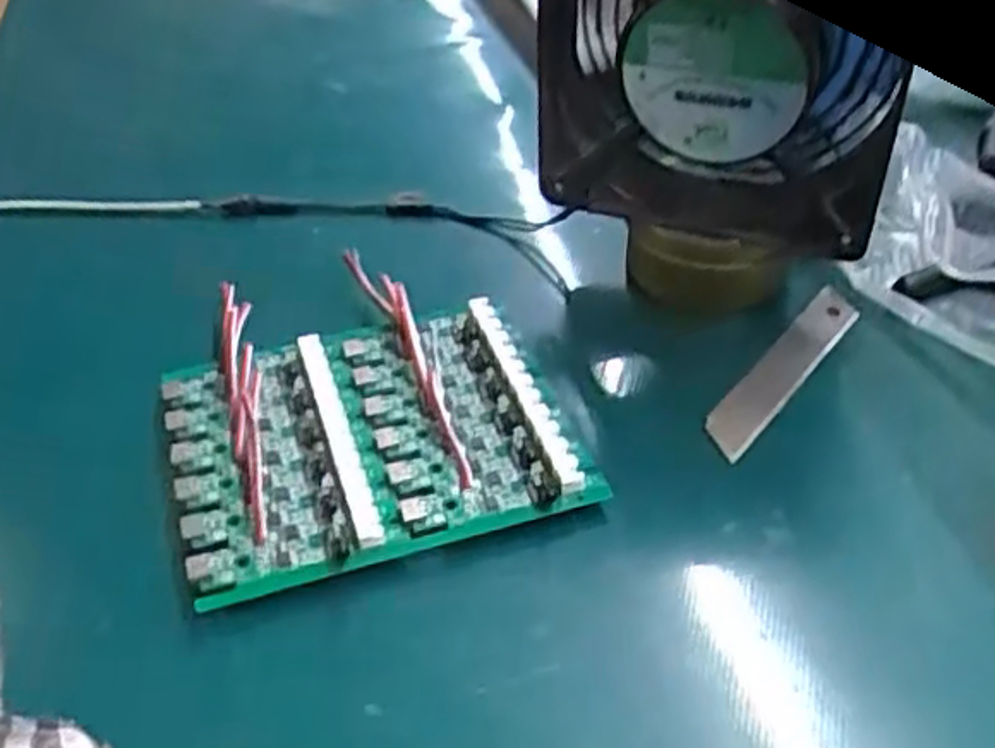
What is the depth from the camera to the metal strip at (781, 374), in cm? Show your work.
Edges: (842, 296), (716, 446)
Real size across the view ≈ 6.8 cm
Size in the image = √((842 - 716)² + (446 - 296)²) = 196 px
Focal length ≈ 1040 px
Distance = focal length × real size / size in the image = 1040 × 6.8 / 196 = 36.1 cm
